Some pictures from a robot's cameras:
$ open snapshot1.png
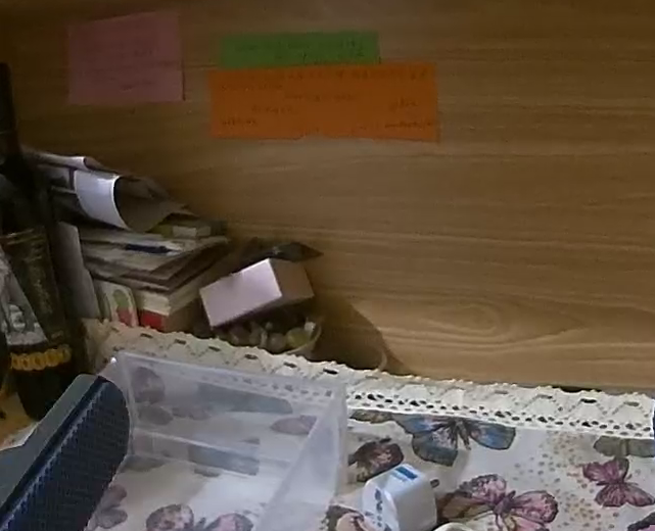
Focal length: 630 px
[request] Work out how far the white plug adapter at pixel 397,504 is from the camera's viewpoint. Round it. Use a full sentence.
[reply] From the viewpoint of this photo, the white plug adapter at pixel 397,504 is 34 centimeters away.
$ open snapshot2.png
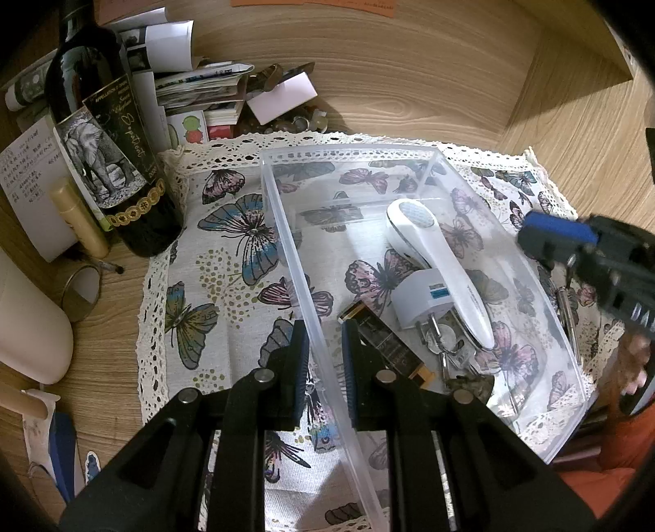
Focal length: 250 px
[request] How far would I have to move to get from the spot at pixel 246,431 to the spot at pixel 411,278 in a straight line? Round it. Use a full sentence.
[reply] Going straight from the spot at pixel 246,431 to the spot at pixel 411,278 covers 14 centimeters.
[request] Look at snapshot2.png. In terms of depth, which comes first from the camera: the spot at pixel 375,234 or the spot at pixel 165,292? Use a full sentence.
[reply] Of the two, the spot at pixel 375,234 and the spot at pixel 165,292, the one nearest the camera is the spot at pixel 165,292.
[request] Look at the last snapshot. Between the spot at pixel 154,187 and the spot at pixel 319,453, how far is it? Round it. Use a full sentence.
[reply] The distance of the spot at pixel 319,453 from the spot at pixel 154,187 is about 23 centimeters.
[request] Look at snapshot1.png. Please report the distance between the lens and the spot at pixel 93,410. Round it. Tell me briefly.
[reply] The depth of the spot at pixel 93,410 is 10 centimeters.
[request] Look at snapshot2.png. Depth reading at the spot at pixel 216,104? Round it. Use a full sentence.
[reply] Measured from the camera, the spot at pixel 216,104 is 19 centimeters away.
